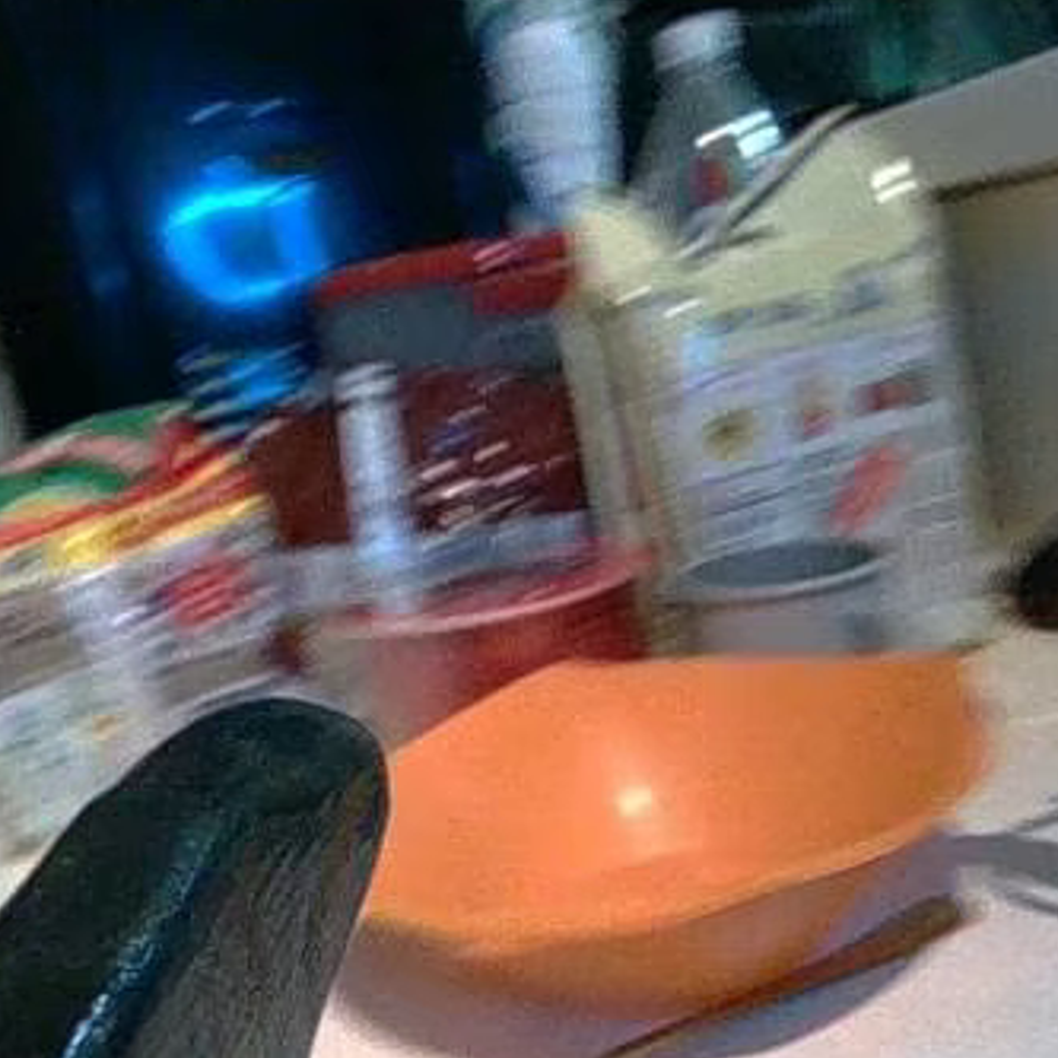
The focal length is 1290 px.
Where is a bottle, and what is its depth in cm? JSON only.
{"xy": [710, 141], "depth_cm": 58.9}
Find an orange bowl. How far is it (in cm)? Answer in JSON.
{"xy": [627, 837], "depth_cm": 41.9}
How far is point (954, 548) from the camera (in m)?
0.562
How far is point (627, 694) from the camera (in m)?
0.447
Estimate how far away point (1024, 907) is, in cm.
36.0
